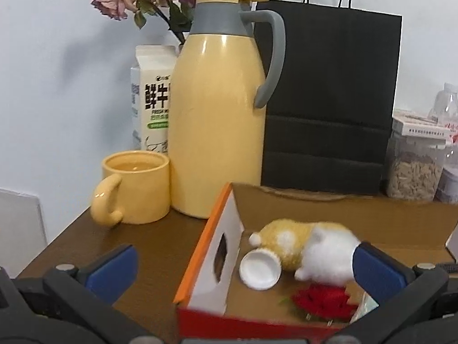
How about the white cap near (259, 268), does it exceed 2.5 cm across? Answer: yep
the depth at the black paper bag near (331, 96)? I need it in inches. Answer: 21.6 in
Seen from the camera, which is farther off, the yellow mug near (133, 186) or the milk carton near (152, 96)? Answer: the milk carton
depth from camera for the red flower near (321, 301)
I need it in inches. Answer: 10.5 in
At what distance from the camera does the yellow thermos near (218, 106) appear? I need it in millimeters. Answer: 421 mm
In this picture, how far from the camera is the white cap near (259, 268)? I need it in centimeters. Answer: 32.7 cm
